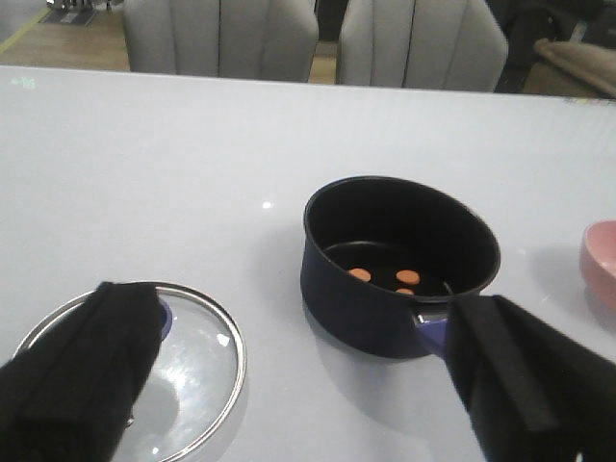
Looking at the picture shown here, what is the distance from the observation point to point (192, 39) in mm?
1242

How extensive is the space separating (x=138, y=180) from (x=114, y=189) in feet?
0.101

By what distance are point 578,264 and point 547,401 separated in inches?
21.29

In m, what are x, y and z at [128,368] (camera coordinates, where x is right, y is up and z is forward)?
(-0.032, -0.028, 0.085)

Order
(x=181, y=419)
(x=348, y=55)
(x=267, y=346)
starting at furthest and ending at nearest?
(x=348, y=55) > (x=267, y=346) > (x=181, y=419)

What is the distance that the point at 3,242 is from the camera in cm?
45.9

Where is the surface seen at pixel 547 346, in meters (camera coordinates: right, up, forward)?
(0.039, -0.022, 0.078)

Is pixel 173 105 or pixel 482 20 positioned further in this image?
pixel 482 20

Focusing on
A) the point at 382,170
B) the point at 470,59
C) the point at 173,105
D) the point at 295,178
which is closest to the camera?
the point at 295,178

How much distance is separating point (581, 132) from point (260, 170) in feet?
2.032

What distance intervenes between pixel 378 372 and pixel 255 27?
107.7 cm

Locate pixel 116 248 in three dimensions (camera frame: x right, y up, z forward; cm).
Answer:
(-19.0, -3.9, 47.1)

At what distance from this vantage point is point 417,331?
33.9 centimetres

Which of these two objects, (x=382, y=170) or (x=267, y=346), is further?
(x=382, y=170)

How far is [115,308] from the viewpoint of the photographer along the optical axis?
0.091 m

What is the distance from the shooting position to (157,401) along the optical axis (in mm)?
349

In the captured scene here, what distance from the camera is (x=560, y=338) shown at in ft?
0.260

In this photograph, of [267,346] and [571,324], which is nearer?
[267,346]

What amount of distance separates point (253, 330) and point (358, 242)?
6.20 inches

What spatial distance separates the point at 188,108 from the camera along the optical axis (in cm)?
74.4

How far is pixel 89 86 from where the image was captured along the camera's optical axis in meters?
0.762

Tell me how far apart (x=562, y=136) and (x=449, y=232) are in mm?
520

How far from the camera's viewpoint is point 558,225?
1.981 ft
